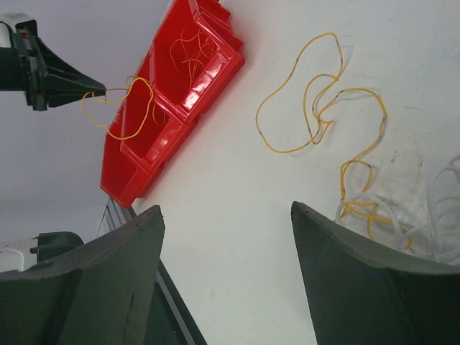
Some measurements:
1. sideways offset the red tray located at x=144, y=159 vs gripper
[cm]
I'd say 13.7 cm to the left.
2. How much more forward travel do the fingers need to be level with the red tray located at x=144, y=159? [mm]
It's 226 mm.
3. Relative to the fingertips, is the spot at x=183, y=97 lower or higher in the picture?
The spot at x=183, y=97 is higher in the picture.
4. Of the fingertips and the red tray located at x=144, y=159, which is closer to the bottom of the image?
The fingertips are nearer the bottom of the image than the red tray located at x=144, y=159.
